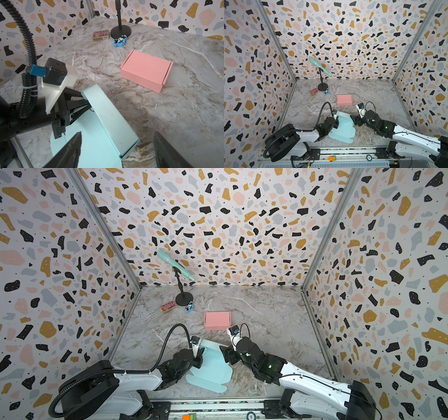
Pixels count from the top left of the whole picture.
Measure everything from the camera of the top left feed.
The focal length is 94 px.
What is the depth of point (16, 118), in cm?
16.1
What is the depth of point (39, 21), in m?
0.516
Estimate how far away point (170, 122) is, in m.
0.259
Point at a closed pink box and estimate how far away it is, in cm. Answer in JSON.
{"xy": [145, 71], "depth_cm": 31.1}
